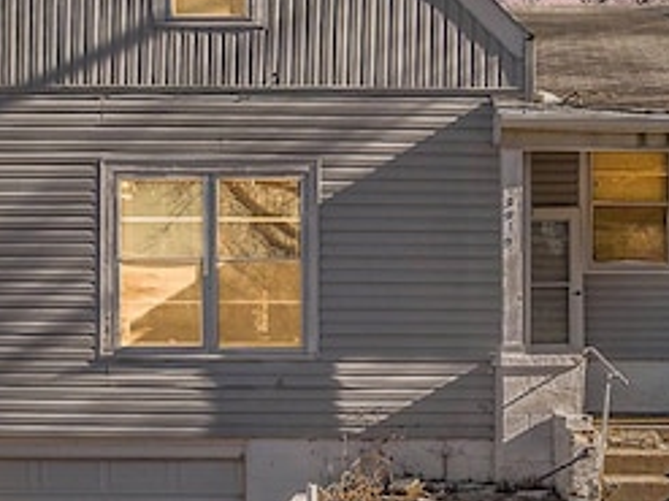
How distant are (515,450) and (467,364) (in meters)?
0.86

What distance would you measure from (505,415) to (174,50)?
437cm

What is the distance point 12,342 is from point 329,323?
2.81 m

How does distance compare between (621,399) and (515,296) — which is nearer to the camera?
(515,296)

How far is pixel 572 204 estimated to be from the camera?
37.2ft

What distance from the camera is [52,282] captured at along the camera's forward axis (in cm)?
964

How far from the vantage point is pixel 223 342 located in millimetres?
9688

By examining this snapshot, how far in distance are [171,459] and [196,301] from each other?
4.76 feet

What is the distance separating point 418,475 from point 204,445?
1941mm

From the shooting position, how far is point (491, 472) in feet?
30.9

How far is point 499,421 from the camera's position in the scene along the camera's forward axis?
936cm

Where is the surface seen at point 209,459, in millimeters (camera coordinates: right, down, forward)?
(-1119, 1881, 9846)

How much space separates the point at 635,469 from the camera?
9133 millimetres

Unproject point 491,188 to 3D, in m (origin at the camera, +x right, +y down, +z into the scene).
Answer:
(1.41, -0.56, 9.57)

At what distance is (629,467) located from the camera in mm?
9127

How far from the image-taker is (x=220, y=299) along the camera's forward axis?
9707 mm

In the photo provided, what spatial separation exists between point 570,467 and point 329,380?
222 cm

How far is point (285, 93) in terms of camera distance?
9.64 m

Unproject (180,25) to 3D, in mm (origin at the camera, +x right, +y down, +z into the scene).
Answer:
(-1383, -2026, 9674)
